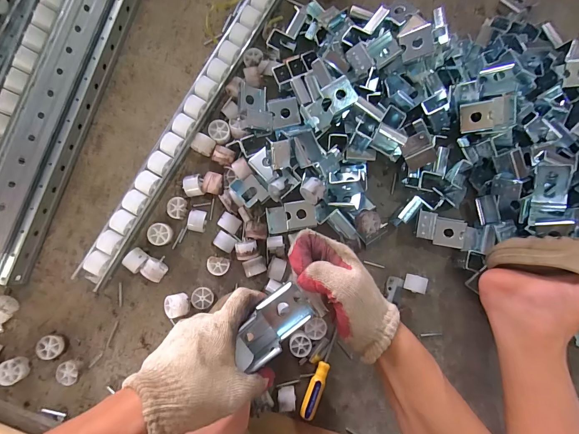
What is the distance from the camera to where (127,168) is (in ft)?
1.785

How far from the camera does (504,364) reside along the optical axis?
0.451m

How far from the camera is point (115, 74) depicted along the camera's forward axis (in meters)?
0.554

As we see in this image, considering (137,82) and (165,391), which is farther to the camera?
(137,82)

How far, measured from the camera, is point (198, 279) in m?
0.535

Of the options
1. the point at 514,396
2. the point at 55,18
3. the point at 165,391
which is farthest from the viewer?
the point at 55,18

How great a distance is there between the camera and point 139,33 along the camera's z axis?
1.846 ft

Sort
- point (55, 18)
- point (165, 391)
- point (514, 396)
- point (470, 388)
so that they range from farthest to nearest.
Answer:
point (470, 388) → point (55, 18) → point (514, 396) → point (165, 391)

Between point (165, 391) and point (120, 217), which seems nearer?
point (165, 391)

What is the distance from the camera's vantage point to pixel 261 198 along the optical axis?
526 mm

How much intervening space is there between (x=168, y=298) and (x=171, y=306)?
13 millimetres

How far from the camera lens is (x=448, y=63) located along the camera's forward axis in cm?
55.4

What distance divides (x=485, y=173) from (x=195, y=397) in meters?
0.563

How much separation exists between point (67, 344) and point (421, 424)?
1.708 ft

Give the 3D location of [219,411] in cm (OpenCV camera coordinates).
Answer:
(-5.9, 16.4, 27.1)

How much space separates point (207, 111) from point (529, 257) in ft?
1.746

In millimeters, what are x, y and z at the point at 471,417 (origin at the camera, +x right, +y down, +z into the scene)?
(154, 170, 273)

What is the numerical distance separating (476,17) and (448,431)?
2.292 ft

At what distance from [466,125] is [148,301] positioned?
59.3cm

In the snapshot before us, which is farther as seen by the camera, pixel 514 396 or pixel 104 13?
pixel 104 13

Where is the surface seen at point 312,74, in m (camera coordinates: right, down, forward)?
(0.038, -0.235, 0.529)

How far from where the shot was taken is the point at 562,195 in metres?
0.510

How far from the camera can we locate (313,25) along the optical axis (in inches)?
20.73
